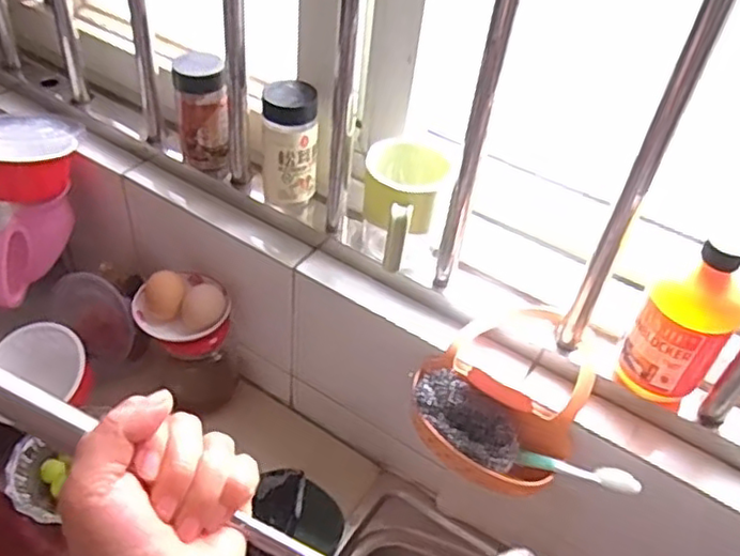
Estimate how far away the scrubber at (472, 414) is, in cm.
61.2
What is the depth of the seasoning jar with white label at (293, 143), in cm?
70.8
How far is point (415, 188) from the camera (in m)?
0.592
